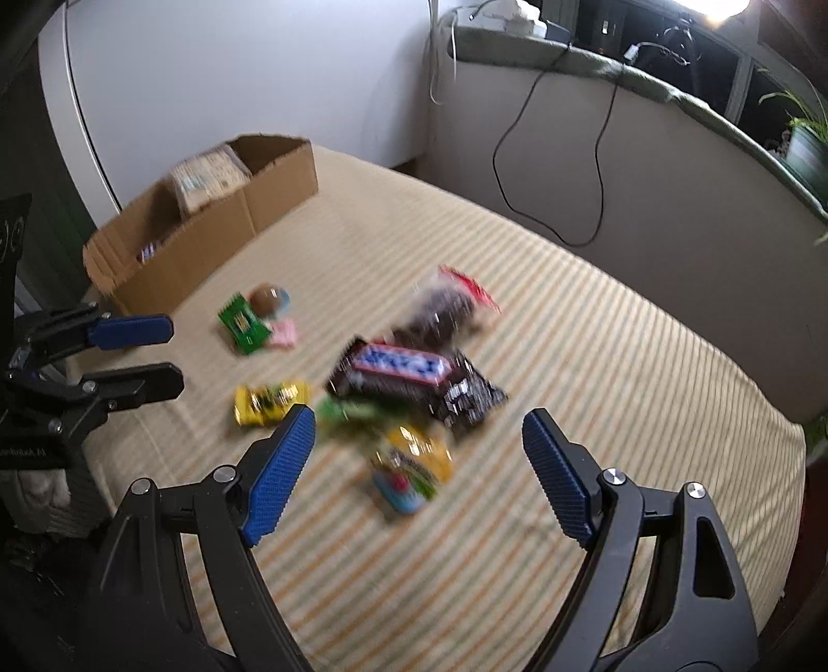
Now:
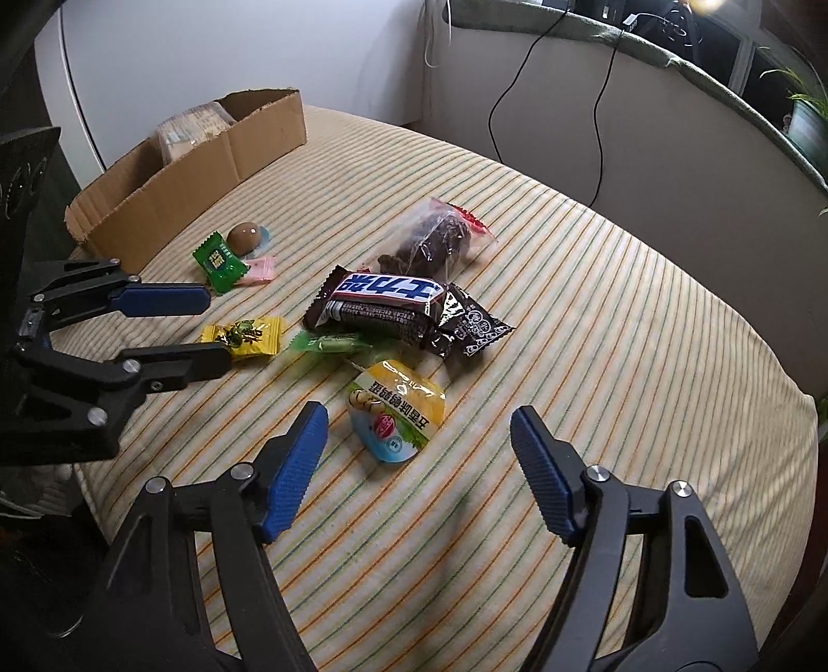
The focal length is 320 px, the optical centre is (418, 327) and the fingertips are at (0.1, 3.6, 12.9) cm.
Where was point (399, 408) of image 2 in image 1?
[412, 466]
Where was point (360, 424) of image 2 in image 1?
[380, 480]
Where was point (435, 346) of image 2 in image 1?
[442, 416]
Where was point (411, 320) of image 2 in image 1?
[423, 395]
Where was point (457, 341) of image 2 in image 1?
[461, 409]
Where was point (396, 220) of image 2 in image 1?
[407, 287]
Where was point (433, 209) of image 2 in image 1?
[441, 281]
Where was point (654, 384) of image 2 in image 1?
[636, 436]
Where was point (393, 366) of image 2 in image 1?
[407, 430]
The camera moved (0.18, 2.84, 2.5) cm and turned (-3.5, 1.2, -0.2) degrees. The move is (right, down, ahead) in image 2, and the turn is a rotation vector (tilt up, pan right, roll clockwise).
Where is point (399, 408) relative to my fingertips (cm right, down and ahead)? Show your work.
Same point in image 1: (412, 466)
Lens distortion: too large to triangulate
Estimated depth: about 12.7 cm
Right of the camera = (x - centre x) * depth / focal length = (399 - 418) * 12.7 / 320 = -0.8 cm
Down from the camera = (y - centre y) * depth / focal length = (408 - 327) * 12.7 / 320 = 3.2 cm
Offset = (right, down, depth) - fingertips = (-0.8, 3.2, 12.7) - (0.1, 3.6, 12.9) = (-0.9, -0.4, -0.2) cm
Would the fingertips close on that exact spot? yes
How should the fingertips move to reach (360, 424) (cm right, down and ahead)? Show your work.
Same point in image 1: (380, 480)
Lens distortion: too large to triangulate
Estimated depth: about 12.7 cm
Right of the camera: about -2.4 cm
Down from the camera: about 4.0 cm
Offset = (right, down, depth) - fingertips = (-2.4, 4.0, 12.7) - (0.1, 3.6, 12.9) = (-2.5, 0.4, -0.2) cm
Would the fingertips close on that exact spot? maybe
